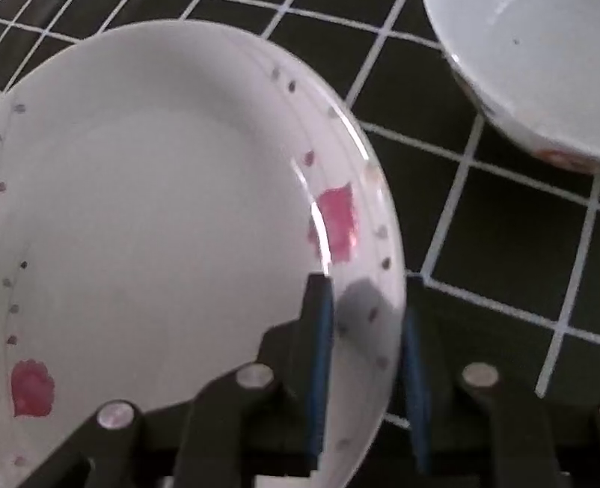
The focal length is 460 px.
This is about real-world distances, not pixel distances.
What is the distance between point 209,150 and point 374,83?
7.4 centimetres

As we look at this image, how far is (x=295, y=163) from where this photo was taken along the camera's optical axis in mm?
138

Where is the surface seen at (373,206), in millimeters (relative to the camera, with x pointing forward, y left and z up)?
(118, -19, 10)

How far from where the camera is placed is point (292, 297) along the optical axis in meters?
0.139

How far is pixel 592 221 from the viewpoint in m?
0.143

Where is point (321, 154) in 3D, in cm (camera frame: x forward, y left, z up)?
(13.0, -0.6, 2.6)

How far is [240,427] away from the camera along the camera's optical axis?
0.071 meters

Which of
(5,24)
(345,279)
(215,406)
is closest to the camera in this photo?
(215,406)

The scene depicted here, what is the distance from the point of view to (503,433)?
6.5 centimetres

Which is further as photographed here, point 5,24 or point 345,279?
point 5,24

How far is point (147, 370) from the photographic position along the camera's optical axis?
150 millimetres

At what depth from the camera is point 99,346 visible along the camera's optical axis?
15.4 cm

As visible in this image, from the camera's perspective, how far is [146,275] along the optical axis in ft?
0.512

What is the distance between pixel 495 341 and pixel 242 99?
116mm

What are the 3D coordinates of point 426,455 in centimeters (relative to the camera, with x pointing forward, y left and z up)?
(7.0, -2.0, -3.7)

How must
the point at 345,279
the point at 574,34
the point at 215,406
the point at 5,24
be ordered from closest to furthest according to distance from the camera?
1. the point at 215,406
2. the point at 345,279
3. the point at 574,34
4. the point at 5,24

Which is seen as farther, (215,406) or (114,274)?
(114,274)

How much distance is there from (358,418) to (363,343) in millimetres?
20

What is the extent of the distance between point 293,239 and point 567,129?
0.106m

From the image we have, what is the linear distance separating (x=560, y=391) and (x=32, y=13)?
362mm

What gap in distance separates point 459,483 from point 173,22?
18.4cm

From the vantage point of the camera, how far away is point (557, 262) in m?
0.143
